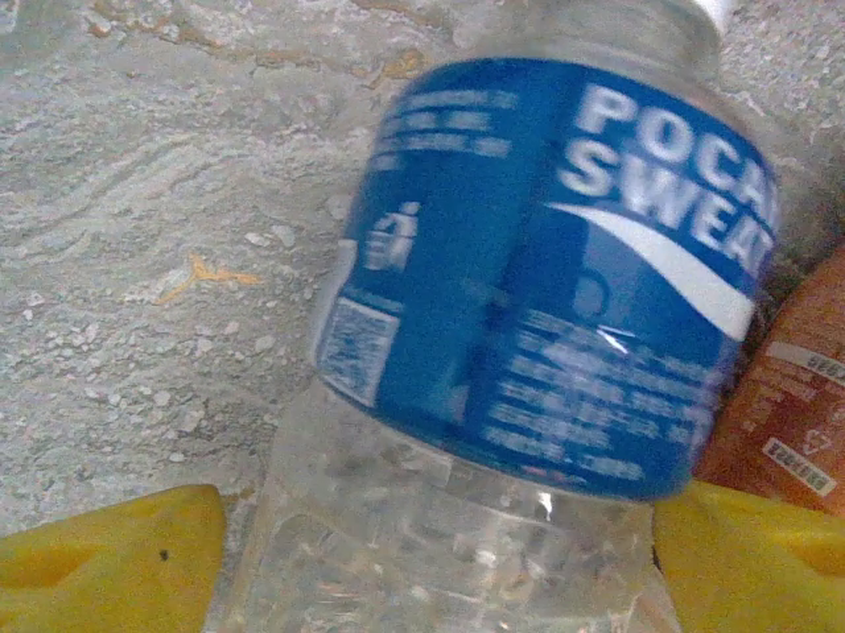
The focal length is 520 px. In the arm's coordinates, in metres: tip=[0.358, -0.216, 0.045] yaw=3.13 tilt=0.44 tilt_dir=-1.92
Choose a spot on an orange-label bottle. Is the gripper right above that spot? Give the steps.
Orange-label bottle: at (779, 397)
Spot straight below the gripper: (418, 463)
Error right in the picture ≈ 0.069 m
Error up in the picture ≈ 0.018 m
Picture right, in the arm's axes = (cos(yaw), sin(yaw)) = (cos(3.13), sin(3.13)) = (-1.000, 0.012)
Picture up, in the arm's axes = (-sin(yaw), cos(yaw)) = (-0.012, -1.000)
Move = error right × picture right + error up × picture up = 0.069 × (-1.000, 0.012) + 0.018 × (-0.012, -1.000) = (-0.069, -0.017) m
New position = tip + move = (0.358, -0.216) + (-0.069, -0.017) = (0.289, -0.233) m
Length of the move = √((-0.069)² + (-0.017)²) = 0.071 m
Lined up (within 0.02 m)? 0.071 ≥ 0.02, so no
